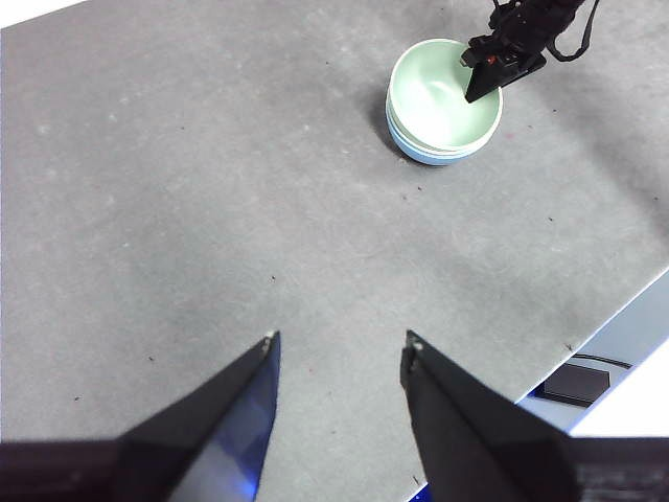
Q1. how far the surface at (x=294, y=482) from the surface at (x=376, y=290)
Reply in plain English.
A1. About 20.9 cm.

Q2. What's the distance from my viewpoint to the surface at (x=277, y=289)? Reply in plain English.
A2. The depth is 51.9 cm.

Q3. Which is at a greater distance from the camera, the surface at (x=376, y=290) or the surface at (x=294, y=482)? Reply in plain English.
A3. The surface at (x=376, y=290) is further away.

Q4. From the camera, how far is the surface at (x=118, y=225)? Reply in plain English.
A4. 54.0 cm.

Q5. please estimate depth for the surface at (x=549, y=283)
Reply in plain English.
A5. Roughly 55.2 cm.

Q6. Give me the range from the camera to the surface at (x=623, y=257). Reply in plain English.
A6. I'd say 57.6 cm.

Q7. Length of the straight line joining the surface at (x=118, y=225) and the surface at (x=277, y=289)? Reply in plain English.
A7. Approximately 19.6 cm.

